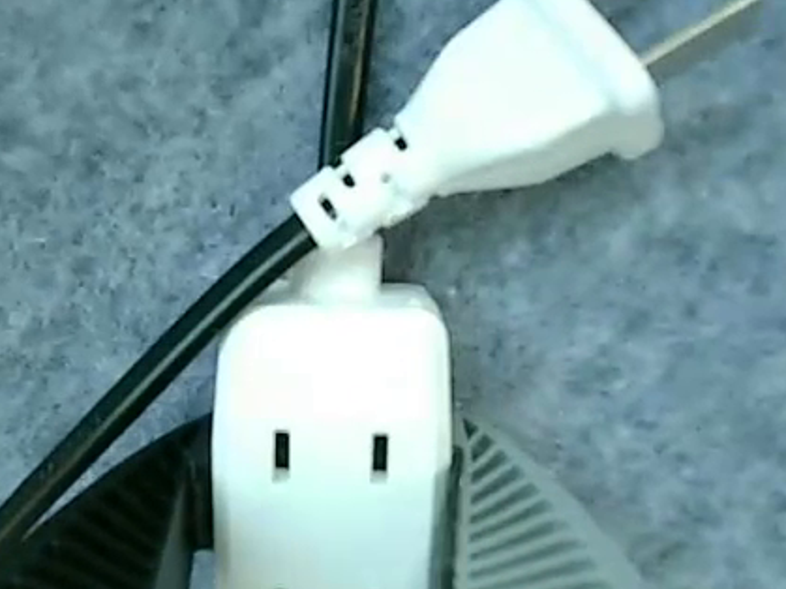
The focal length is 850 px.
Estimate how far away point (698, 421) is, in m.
0.115
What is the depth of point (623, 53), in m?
0.088
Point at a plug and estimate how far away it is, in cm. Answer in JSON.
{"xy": [539, 90], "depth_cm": 9.1}
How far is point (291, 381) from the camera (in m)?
0.101
